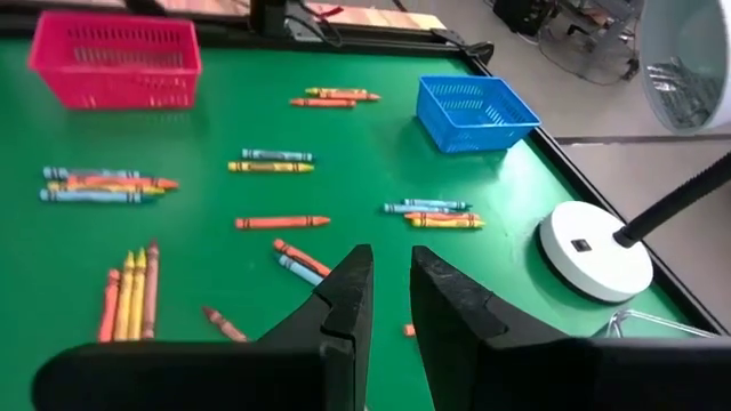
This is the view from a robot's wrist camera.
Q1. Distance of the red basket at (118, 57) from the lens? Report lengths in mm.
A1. 458 mm

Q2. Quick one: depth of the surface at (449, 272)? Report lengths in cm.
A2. 8.6 cm

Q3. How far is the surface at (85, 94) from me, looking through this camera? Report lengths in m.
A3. 0.387 m

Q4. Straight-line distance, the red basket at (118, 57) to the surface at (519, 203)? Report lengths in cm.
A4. 53.8 cm

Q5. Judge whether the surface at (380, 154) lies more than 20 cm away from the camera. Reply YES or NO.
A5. YES

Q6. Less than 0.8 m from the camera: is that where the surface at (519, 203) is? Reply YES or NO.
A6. YES

